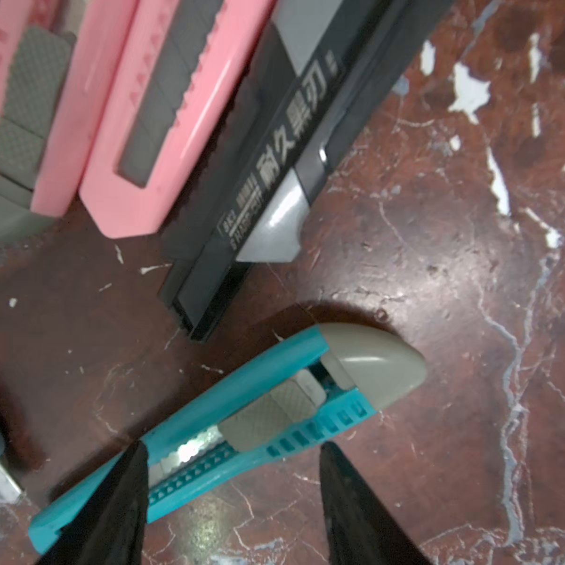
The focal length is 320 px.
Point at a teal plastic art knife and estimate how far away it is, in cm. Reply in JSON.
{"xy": [331, 375], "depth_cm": 9.2}
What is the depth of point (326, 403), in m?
0.096
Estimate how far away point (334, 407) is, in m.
0.095
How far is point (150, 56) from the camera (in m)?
0.078
